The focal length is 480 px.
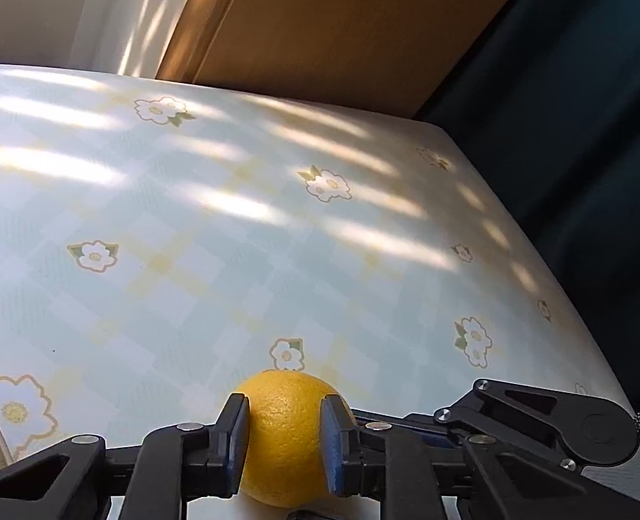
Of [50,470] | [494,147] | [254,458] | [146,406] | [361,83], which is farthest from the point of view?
[494,147]

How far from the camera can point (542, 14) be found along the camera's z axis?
48.2cm

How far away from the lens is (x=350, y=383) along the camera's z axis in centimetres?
25.7

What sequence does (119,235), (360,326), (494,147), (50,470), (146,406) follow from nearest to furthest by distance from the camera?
(50,470)
(146,406)
(119,235)
(360,326)
(494,147)

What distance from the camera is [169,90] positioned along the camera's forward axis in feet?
1.155

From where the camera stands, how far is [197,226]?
0.271 metres

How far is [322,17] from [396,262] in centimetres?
24.6

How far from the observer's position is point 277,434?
0.144 m

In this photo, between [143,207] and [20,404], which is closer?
[20,404]

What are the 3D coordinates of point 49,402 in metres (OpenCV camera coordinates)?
(-0.110, 0.057, 0.165)

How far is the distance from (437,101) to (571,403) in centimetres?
48.9

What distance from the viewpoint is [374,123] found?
504mm

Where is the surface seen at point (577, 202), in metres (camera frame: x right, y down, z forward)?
(0.323, -0.075, 0.531)

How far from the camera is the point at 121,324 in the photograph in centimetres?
20.6

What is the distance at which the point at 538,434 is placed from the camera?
19.2 cm

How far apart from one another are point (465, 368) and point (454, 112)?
40.6 cm

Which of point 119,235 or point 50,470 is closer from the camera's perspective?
point 50,470

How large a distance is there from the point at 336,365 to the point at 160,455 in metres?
0.183

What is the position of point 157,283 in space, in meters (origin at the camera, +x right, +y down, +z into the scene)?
(-0.083, 0.011, 0.232)

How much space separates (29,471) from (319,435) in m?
0.087

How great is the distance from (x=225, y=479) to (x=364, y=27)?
0.457 meters

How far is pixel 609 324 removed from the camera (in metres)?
0.503

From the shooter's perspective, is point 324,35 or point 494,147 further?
point 494,147
